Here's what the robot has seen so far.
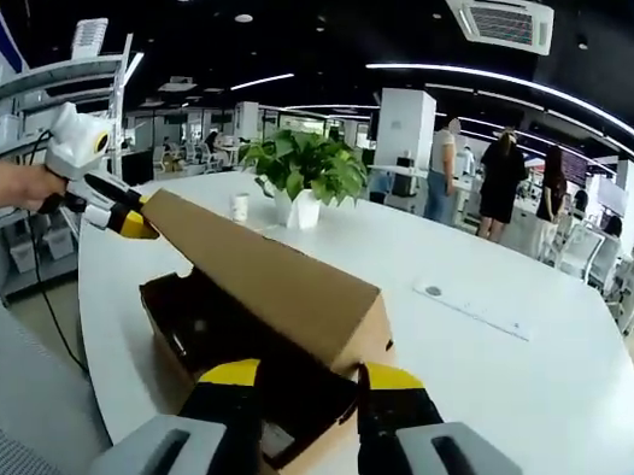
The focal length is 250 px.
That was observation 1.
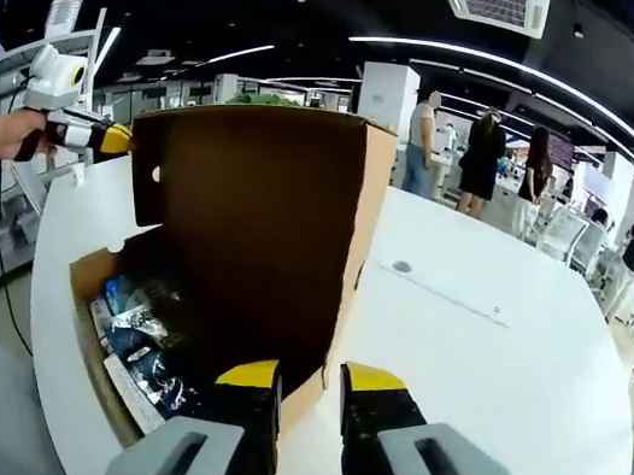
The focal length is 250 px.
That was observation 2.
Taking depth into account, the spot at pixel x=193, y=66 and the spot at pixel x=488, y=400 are 752 cm apart.
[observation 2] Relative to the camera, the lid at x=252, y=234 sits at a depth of 20 cm.
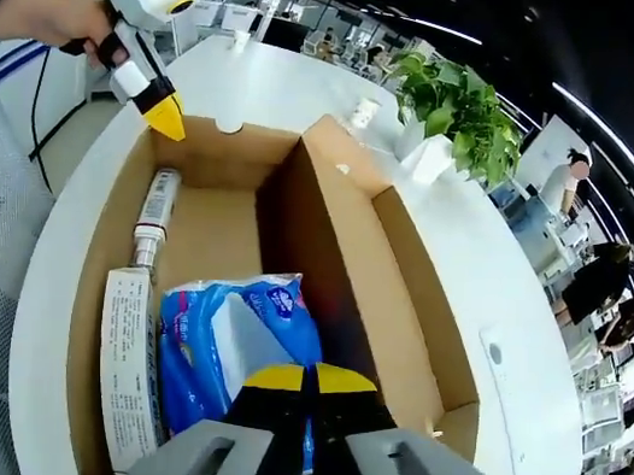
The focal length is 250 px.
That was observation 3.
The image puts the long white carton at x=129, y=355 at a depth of 9 cm.
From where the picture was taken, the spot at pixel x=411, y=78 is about 45 cm away.
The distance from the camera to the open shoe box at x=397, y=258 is 30 cm.
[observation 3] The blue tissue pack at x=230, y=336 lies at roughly 12 cm from the camera.
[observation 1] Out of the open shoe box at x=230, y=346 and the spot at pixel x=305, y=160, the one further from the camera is the spot at pixel x=305, y=160.
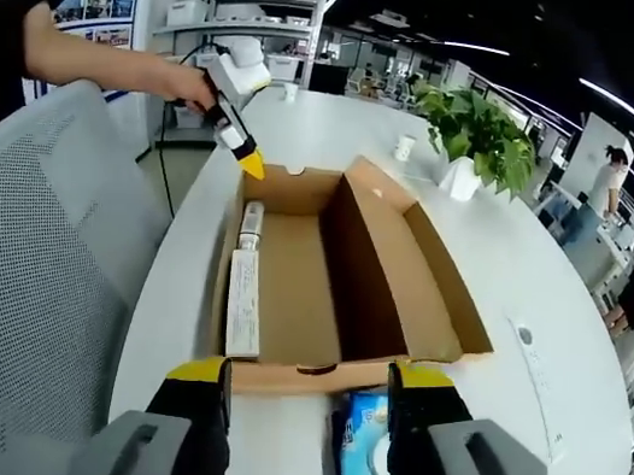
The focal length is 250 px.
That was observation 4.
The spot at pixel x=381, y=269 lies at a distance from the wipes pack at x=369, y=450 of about 17 cm.
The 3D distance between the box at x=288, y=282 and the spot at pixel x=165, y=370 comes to 18 cm.
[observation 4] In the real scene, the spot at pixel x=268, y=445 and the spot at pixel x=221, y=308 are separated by 14 cm, point to point.
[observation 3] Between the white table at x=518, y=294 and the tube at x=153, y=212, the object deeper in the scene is the white table.
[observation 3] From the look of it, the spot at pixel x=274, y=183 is 28 cm from the camera.
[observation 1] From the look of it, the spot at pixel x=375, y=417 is 6 cm from the camera.
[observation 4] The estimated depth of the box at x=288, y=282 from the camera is 32 cm.
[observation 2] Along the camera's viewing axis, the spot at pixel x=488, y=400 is 22 cm out.
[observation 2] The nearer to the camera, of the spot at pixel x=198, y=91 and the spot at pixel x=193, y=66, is the spot at pixel x=193, y=66.
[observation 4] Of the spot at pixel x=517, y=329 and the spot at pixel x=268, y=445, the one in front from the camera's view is the spot at pixel x=268, y=445.
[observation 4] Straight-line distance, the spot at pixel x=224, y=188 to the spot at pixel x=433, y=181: 58 cm.
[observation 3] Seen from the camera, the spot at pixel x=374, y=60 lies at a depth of 460 cm.
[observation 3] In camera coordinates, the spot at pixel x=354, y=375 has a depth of 9 cm.
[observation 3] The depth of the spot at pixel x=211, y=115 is 38 cm.
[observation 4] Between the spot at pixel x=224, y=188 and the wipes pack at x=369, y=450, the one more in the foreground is the wipes pack at x=369, y=450.
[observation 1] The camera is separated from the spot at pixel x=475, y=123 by 535 cm.
